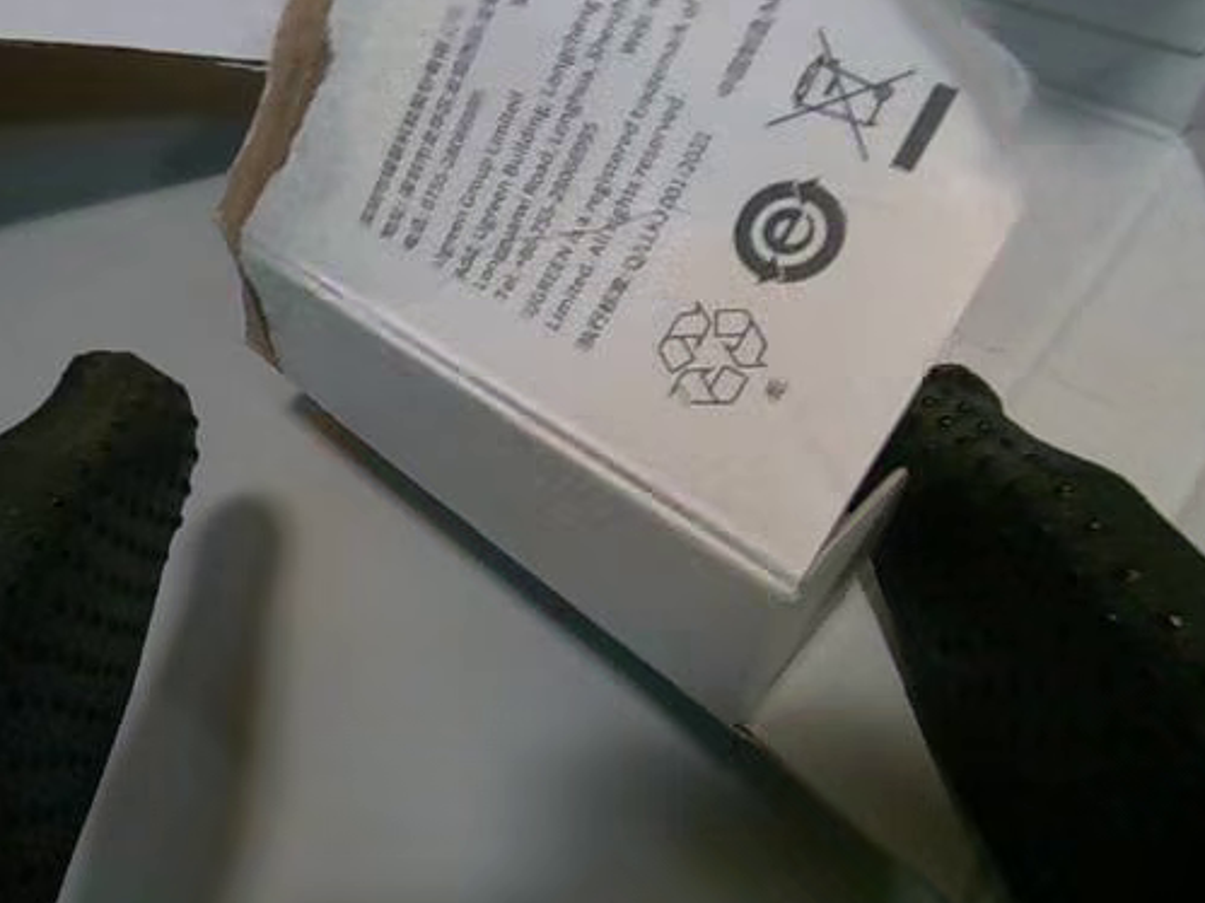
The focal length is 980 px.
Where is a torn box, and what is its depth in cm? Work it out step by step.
Pixel: (629, 220)
Endpoints: (286, 10), (906, 408)
Apparent span = sqrt((906 - 286)**2 + (408 - 10)**2) = 737 px
Physical span ~ 6.1 cm
Distance from the camera = focal length * physical span / apparent span = 980 * 6.1 / 737 = 8.1 cm
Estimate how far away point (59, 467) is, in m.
0.073
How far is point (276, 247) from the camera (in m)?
0.088
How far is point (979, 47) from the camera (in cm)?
7.2
